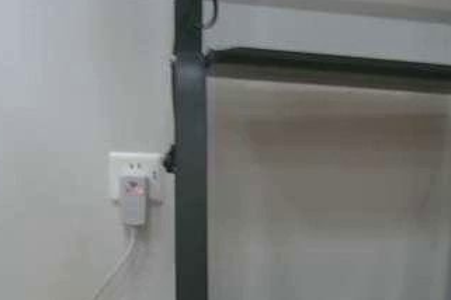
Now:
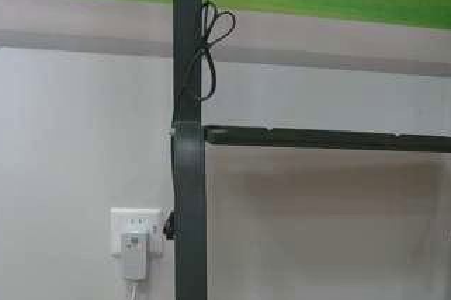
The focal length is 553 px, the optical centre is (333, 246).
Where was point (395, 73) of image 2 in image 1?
[400, 19]
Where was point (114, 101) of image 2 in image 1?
[114, 40]
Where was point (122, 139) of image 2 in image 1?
[122, 80]
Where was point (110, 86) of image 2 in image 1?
[110, 24]
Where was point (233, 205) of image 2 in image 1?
[235, 152]
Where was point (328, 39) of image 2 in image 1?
out of view
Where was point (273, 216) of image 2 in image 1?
[275, 164]
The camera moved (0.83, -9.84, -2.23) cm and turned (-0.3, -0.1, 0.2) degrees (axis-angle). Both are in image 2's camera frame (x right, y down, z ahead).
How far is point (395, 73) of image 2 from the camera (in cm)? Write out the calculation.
Same point in image 1: (400, 19)
Lens distortion: small
Without the rotation = (400, 19) rotated by (0.3, 0.1, -0.2) degrees = (400, 15)
Disparity in y = 15 - 73 = -58 px
Pixels from centre = 15 - 246 = -231 px
Depth = (focal length × move down - pixels from centre × move ahead) / disparity = (553 × (-9.84) - (-231) × (-2.23)) / (-58) = (-5441.52 - 515.13) / (-58) = -5956.65 / (-58) = 102.7 cm
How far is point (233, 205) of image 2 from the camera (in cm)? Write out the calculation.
Same point in image 1: (235, 152)
Lens distortion: small
Without the rotation = (235, 152) rotated by (0.3, 0.1, -0.2) degrees = (236, 149)
Disparity in y = 149 - 205 = -56 px
Pixels from centre = 149 - 246 = -97 px
Depth = (focal length × move down - pixels from centre × move ahead) / disparity = (553 × (-9.84) - (-97) × (-2.23)) / (-56) = (-5441.52 - 216.31) / (-56) = -5657.83 / (-56) = 101.0 cm
